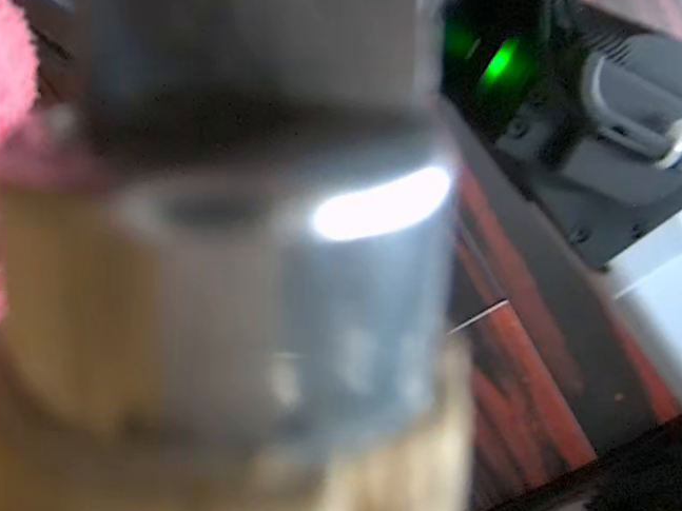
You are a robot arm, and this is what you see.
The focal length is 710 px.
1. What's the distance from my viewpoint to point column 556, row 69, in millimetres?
It's 210 mm away.
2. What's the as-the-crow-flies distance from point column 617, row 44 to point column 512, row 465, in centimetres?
Estimated: 57 cm.
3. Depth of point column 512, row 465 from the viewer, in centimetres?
About 72 cm.
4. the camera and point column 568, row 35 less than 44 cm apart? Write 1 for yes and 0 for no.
1
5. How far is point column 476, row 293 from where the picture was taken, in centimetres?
I'd say 66 cm.
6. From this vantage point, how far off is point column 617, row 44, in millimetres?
That's 205 mm.
